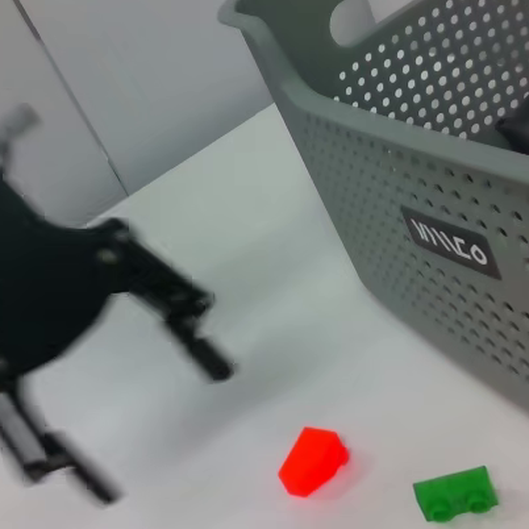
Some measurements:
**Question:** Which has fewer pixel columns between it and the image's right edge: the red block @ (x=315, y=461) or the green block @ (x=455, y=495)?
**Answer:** The green block

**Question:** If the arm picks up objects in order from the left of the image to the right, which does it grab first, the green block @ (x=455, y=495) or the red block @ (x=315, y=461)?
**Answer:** The red block

